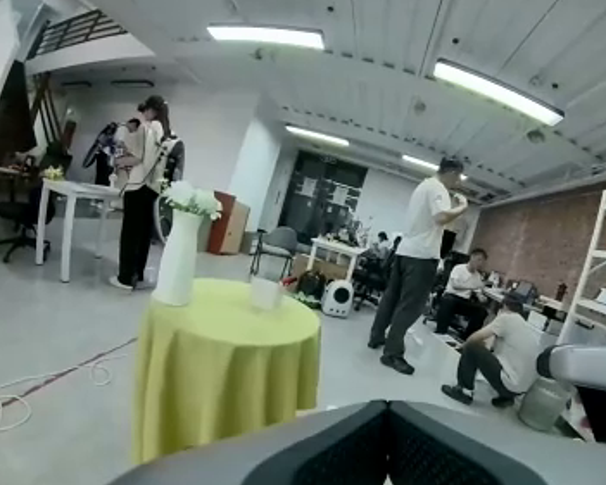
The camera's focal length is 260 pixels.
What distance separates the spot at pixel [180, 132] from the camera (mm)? approximately 4628 mm
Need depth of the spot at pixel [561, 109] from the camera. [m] approximately 1.696 m
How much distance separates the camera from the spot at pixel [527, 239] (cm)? approximately 311.9 cm
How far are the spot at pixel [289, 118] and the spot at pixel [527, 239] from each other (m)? approximately 4.772 m
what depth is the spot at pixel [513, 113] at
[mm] approximately 2194 mm
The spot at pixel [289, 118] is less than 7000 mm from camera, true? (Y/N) Y
